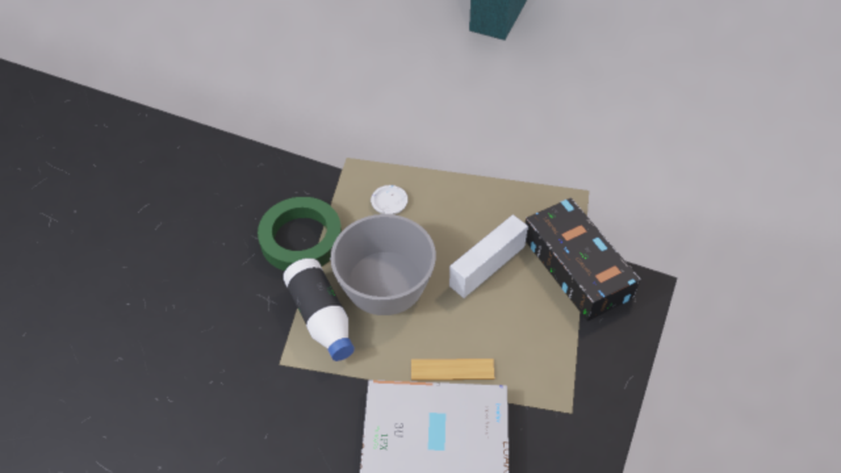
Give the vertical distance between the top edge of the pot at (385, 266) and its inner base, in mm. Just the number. 60
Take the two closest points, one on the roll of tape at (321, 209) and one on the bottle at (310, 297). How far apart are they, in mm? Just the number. 12
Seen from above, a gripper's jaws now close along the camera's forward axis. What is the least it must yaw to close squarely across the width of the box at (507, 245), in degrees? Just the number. 44
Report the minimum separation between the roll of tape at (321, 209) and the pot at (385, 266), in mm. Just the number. 23
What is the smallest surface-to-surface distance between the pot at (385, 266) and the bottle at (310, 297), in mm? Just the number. 11
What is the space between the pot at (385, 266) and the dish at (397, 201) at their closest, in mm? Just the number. 55
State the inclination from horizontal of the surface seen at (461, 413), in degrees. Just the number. 0
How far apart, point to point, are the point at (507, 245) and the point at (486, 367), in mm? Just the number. 168
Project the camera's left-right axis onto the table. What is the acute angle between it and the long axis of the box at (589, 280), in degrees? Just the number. 62
